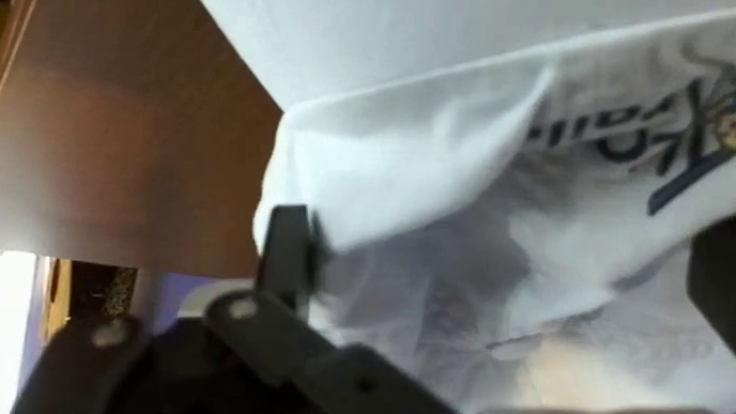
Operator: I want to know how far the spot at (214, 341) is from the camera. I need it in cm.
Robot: about 11.6 cm
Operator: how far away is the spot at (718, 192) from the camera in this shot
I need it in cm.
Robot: about 14.1 cm
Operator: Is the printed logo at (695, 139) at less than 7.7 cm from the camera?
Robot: nope
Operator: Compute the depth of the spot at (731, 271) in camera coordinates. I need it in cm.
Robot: about 14.7 cm
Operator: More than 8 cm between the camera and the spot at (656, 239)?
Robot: yep
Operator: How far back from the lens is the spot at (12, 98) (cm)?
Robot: about 21.6 cm
